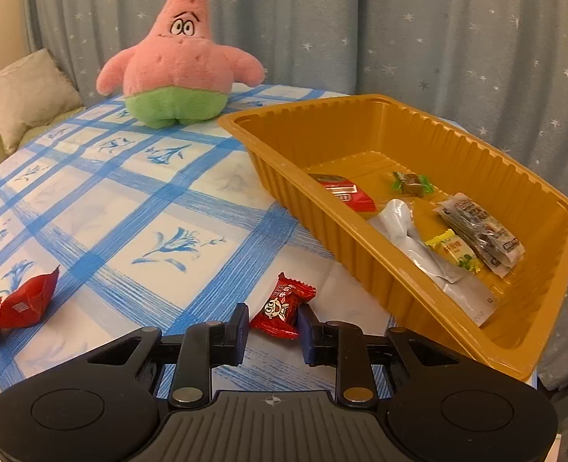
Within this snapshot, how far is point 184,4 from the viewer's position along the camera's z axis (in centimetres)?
30.8

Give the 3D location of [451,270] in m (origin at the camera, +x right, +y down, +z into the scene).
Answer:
(0.102, 0.023, 0.154)

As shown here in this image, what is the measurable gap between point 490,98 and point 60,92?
1456 mm

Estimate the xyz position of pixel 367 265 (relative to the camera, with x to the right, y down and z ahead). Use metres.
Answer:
(0.045, 0.019, 0.153)

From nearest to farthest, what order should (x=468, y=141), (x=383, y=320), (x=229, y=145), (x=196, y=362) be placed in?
(x=196, y=362) → (x=383, y=320) → (x=468, y=141) → (x=229, y=145)

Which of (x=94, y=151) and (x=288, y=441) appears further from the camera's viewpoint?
(x=94, y=151)

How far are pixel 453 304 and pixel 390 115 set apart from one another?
0.269m

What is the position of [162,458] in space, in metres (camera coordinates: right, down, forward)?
(-0.020, 0.038, 0.035)

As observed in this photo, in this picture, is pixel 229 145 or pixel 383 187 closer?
pixel 383 187

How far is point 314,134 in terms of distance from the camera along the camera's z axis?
11.09 inches

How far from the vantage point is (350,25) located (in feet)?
1.486

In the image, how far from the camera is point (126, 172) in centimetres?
29.9

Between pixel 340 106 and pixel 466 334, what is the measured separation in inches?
10.35

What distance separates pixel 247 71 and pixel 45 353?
0.420 meters

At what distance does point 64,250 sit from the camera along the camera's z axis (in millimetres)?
206

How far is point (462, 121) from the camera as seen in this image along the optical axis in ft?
1.642

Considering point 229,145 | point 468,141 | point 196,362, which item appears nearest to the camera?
point 196,362

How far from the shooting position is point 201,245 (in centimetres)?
21.6

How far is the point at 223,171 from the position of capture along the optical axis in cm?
29.3

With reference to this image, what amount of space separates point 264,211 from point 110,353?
0.186 meters

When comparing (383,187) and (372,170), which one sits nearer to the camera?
(383,187)

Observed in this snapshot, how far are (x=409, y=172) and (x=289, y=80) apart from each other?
1.461 feet

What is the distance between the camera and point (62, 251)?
0.673 feet
